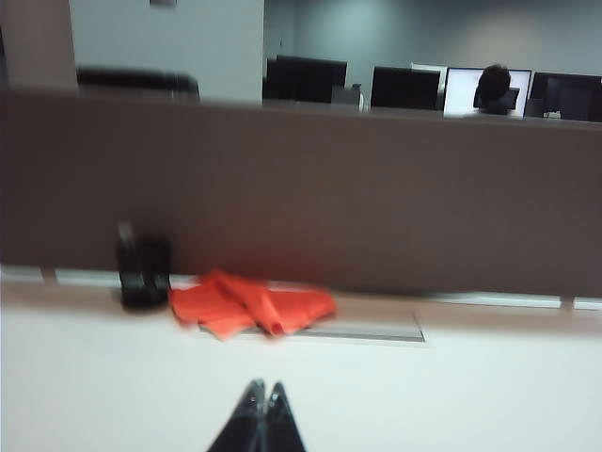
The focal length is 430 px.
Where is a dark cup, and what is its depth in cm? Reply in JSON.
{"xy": [143, 272], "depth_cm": 73.7}
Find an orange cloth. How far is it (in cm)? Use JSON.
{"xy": [252, 302], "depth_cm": 73.2}
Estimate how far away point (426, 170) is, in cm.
73.3
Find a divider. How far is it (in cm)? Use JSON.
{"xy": [375, 198], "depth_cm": 75.2}
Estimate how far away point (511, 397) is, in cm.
57.7
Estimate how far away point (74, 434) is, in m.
0.49
